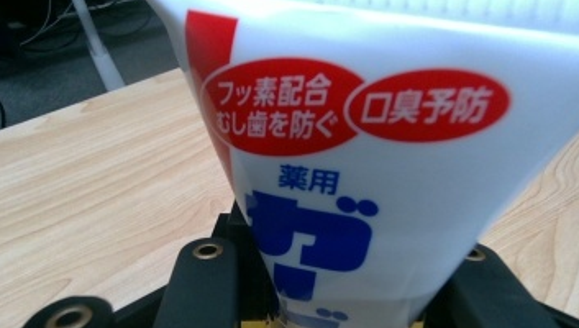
Input: What depth would a depth sensor at the camera report for the surface at x=61, y=28? Reply in plain English.
Output: It's about 1553 millimeters away.
Input: Length of the straight line joining the surface at x=12, y=113 and the surface at x=433, y=228? Reply in plain English.
Output: Estimated: 1523 millimeters.
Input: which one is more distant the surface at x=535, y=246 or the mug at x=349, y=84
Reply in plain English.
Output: There isn't a mug in this view.
Input: Depth to the white toothpaste tube at x=345, y=161, please. Reply in plain English.
Output: Somewhere near 50 millimeters.
